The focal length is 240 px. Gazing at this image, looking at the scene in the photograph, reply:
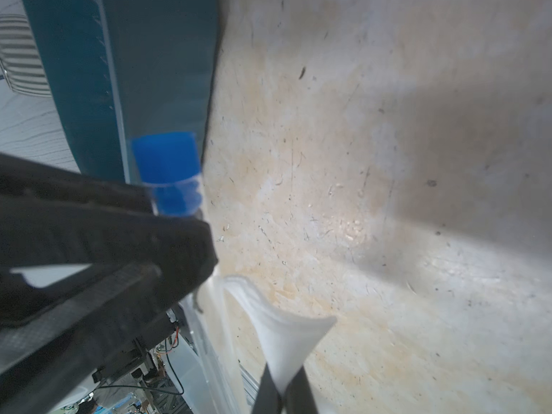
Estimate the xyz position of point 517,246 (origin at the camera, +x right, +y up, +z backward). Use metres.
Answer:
(0.087, -0.013, -0.083)

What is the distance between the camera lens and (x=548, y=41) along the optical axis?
67 mm

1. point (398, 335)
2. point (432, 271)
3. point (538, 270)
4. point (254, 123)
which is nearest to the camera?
point (538, 270)

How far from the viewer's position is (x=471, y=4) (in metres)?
0.075

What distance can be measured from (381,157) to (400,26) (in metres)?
0.045

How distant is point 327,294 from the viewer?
162mm

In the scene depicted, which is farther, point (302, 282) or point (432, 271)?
point (302, 282)

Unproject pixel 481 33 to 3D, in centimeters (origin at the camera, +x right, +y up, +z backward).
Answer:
(6.5, 5.1, -7.6)

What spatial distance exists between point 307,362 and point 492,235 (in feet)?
0.575

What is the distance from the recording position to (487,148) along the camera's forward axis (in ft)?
0.268

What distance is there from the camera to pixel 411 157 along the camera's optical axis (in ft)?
0.327

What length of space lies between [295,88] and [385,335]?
0.141 meters

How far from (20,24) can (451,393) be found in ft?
1.991

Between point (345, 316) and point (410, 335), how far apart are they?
4.0cm

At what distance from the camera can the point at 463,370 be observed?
110 mm

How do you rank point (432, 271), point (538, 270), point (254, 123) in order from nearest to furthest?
point (538, 270)
point (432, 271)
point (254, 123)

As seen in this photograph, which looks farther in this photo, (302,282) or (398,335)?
(302,282)

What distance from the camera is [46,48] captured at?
199 millimetres

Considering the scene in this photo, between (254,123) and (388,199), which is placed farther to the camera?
(254,123)

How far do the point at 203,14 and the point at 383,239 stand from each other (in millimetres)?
149

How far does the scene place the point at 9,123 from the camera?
45.1 cm

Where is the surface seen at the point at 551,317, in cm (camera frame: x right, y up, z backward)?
(10.0, -3.7, -8.2)

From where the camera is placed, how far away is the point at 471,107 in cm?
8.2
